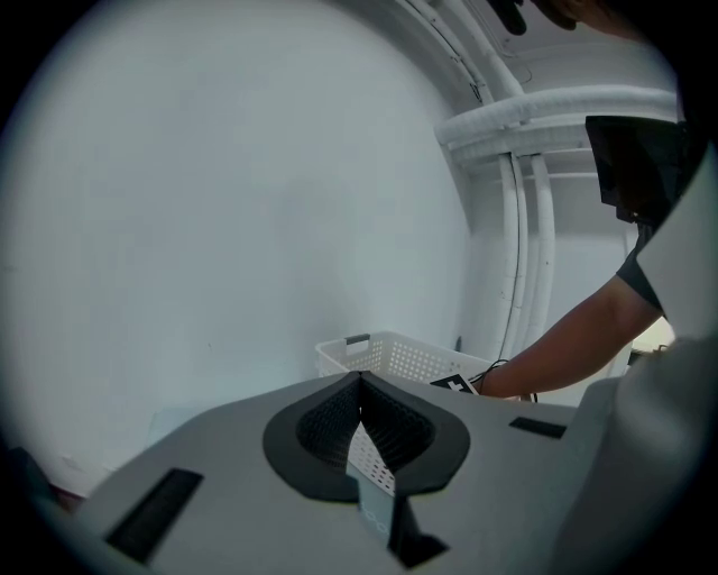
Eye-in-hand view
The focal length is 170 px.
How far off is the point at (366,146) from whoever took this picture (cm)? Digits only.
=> 47.2
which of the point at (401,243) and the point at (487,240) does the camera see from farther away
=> point at (487,240)
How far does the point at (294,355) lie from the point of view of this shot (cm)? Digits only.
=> 42.3
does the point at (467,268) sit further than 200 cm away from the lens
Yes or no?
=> No
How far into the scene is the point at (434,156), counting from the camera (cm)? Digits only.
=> 70.5
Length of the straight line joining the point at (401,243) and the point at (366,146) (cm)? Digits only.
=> 36.4
